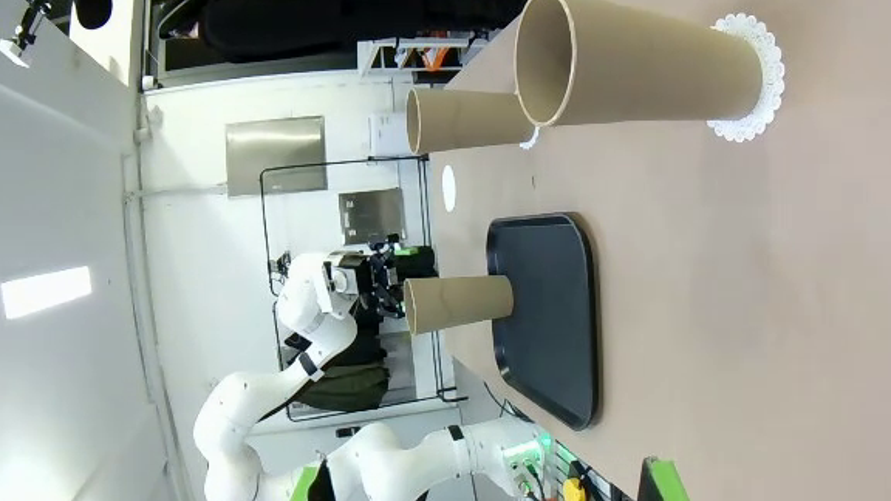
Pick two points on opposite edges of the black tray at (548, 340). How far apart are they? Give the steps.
Actual size ≈ 26.4 cm
Edges: (537, 217), (551, 412)
Size in the image = √((551 − 537)² + (412 − 217)²) = 196 px
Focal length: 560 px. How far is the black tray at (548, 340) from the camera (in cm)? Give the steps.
Distance from the camera = focal length × actual size / size in the image = 560 × 26.4 / 196 = 75.4 cm
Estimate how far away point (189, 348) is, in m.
4.184
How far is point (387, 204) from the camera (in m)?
4.543
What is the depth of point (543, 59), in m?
0.349
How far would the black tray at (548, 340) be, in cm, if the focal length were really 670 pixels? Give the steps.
Distance from the camera = focal length × actual size / size in the image = 670 × 26.4 / 196 = 90.2 cm
